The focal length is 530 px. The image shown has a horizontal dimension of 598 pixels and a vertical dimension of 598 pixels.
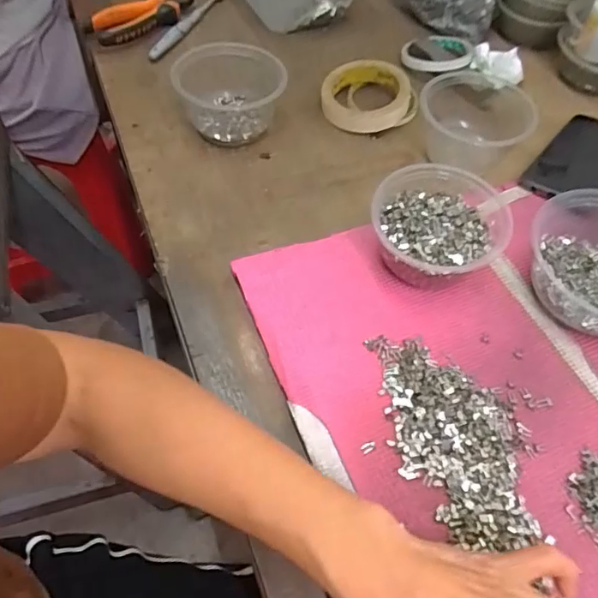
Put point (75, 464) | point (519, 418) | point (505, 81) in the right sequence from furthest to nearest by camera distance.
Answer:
point (75, 464) → point (505, 81) → point (519, 418)

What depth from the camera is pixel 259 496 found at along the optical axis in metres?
0.280

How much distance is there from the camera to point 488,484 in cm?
36.1

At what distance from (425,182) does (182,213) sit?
22.8cm

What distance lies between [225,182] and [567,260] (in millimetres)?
327

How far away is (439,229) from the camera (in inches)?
17.30

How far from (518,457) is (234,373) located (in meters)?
0.221

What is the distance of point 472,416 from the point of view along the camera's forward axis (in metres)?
0.387

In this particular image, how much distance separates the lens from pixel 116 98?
1.988 ft

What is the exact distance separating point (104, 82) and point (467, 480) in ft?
1.892

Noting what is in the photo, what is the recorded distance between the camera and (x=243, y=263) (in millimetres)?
463

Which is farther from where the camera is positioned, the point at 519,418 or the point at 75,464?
the point at 75,464

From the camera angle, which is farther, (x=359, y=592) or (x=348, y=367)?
(x=348, y=367)

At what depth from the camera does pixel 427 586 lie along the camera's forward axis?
0.261 metres

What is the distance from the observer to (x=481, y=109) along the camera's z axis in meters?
0.612

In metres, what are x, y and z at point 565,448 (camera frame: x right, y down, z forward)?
(0.195, 0.109, 0.385)

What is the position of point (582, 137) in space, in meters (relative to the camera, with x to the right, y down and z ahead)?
(0.363, -0.207, 0.674)

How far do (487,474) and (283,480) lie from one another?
0.531 feet

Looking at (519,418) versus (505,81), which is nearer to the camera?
(519,418)

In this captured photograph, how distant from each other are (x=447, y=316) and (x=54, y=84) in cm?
75.0

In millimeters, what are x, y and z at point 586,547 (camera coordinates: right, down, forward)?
(190, 165, 347)

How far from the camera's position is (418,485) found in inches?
14.37

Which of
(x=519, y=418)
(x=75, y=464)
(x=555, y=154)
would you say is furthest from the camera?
(x=75, y=464)
